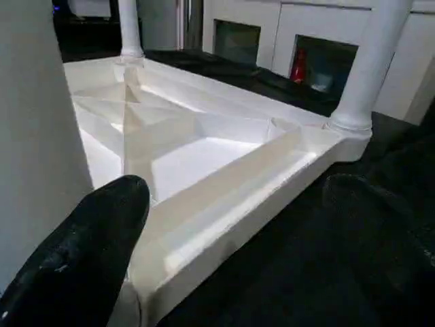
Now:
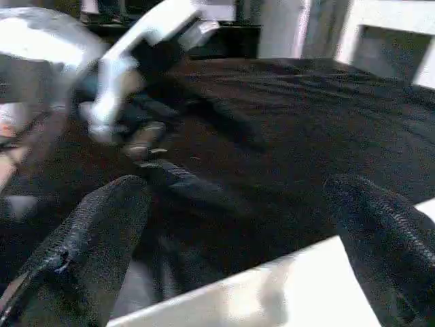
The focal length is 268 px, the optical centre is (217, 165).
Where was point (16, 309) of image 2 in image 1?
on the gripper
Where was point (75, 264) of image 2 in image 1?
on the gripper
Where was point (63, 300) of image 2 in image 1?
on the gripper
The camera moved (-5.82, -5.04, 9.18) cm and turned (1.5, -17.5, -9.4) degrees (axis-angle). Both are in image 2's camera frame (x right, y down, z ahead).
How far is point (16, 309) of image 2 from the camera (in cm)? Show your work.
Same point in image 1: it moves with the camera, so can't triangulate
Depth ~ 4.8 cm
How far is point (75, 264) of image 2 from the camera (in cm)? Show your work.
Same point in image 1: it moves with the camera, so can't triangulate
Depth ~ 5.7 cm
